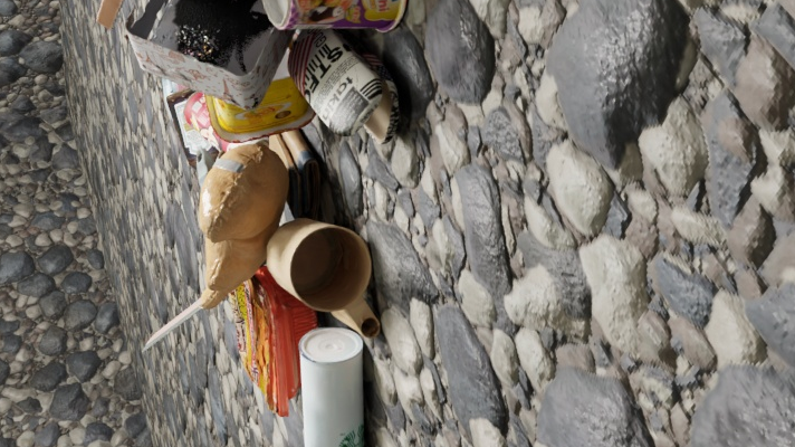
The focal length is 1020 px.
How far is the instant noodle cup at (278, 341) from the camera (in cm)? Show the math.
Edges: (264, 267), (285, 416)
True size ~ 18.1 cm
Size in the image = sqrt((285 - 264)**2 + (416 - 267)**2) = 150 px
Distance from the camera = focal length * true size / size in the image = 1020 * 18.1 / 150 = 123.1 cm
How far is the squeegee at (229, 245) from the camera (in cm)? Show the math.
Edges: (264, 142), (144, 351)
True size ~ 30.0 cm
Size in the image = sqrt((264 - 144)**2 + (351 - 142)**2) = 241 px
Distance from the camera = focal length * true size / size in the image = 1020 * 30.0 / 241 = 127.0 cm
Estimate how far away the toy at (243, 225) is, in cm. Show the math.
Edges: (237, 145), (216, 306)
True size ~ 17.5 cm
Size in the image = sqrt((237 - 216)**2 + (306 - 145)**2) = 162 px
Distance from the camera = focal length * true size / size in the image = 1020 * 17.5 / 162 = 110.2 cm
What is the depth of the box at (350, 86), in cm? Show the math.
Edges: (297, 35), (396, 134)
True size ~ 12.5 cm
Size in the image = sqrt((396 - 297)**2 + (134 - 35)**2) = 140 px
Distance from the camera = focal length * true size / size in the image = 1020 * 12.5 / 140 = 91.1 cm
